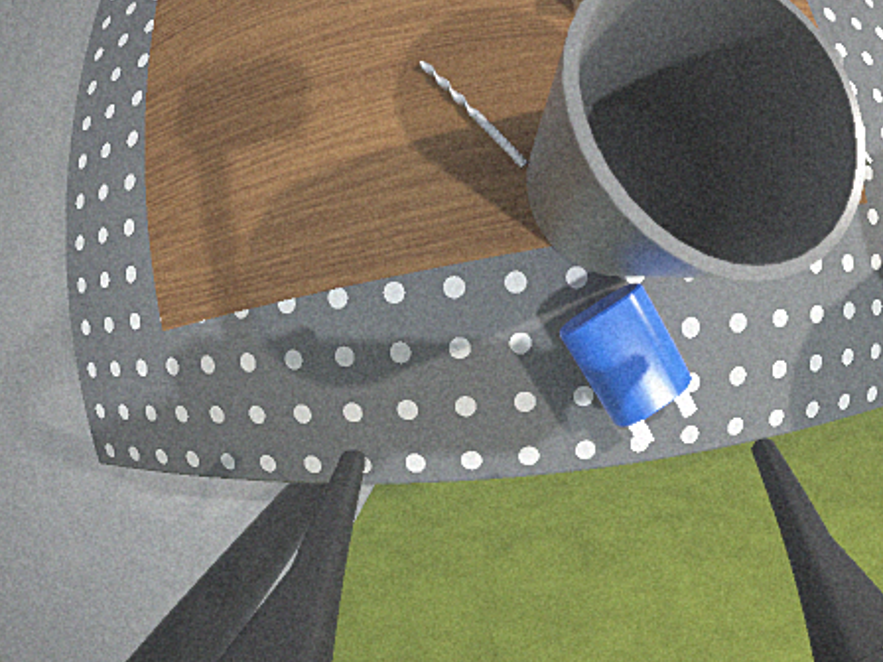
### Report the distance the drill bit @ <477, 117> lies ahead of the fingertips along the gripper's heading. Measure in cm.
11.6 centimetres.

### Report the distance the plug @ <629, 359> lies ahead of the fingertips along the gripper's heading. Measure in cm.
5.0 centimetres.

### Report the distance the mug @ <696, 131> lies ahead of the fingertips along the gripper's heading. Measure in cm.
10.1 centimetres.

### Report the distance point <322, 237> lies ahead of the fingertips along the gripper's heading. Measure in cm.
9.3 centimetres.

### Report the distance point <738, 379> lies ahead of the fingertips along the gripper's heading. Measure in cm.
6.1 centimetres.

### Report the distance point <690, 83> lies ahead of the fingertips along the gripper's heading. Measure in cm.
8.9 centimetres.

